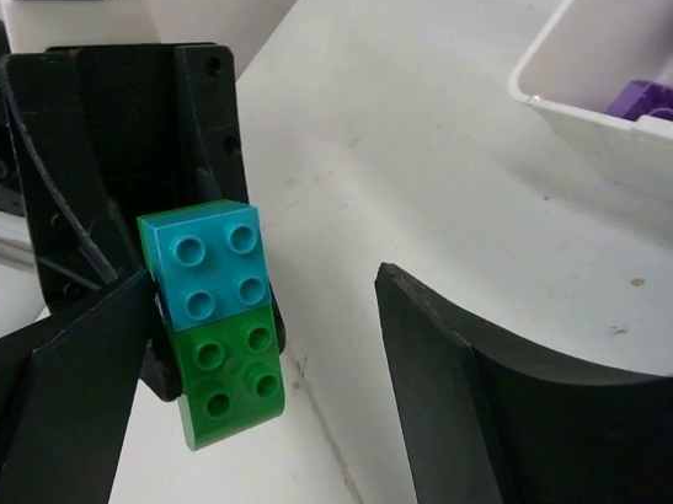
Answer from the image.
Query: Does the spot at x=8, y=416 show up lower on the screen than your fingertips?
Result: yes
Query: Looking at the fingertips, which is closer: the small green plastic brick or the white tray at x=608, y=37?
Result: the small green plastic brick
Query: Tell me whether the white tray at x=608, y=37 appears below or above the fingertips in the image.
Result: above
